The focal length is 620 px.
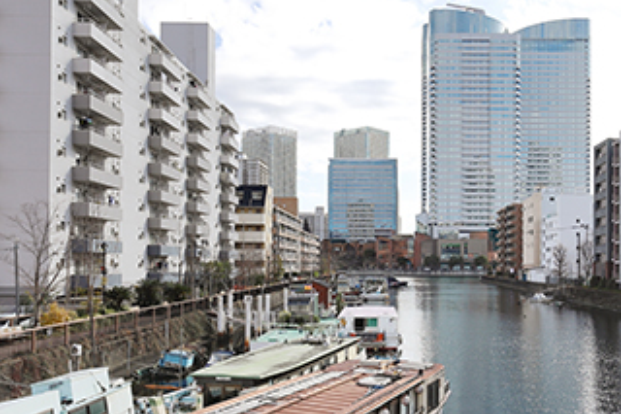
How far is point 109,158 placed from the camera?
6304cm

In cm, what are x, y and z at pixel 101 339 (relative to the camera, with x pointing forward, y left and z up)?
(3639, 1127, -738)

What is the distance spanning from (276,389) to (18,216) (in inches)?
1470

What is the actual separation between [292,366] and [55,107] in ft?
116

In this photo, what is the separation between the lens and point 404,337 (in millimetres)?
58256

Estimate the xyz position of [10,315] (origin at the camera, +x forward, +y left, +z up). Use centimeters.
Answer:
(4674, 2037, -767)

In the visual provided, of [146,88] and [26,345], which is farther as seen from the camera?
[146,88]

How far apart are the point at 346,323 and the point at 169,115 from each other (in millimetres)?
43172

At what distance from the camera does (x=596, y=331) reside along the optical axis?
199 ft

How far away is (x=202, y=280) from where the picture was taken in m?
78.5

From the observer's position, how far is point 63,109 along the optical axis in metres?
54.0

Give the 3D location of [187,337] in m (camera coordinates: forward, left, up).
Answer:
(49.68, 9.23, -10.12)

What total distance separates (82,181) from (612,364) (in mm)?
44740

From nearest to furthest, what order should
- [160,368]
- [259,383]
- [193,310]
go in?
[259,383] < [160,368] < [193,310]

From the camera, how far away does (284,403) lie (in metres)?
18.6

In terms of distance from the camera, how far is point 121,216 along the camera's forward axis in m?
61.8

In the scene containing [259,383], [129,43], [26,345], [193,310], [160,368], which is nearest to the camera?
[259,383]

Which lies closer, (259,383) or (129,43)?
(259,383)

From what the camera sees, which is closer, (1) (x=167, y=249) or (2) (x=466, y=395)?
(2) (x=466, y=395)

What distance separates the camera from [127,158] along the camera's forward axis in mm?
67404

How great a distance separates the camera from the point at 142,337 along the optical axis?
139ft

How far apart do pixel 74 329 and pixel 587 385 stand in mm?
28817

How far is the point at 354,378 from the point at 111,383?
27.6 ft
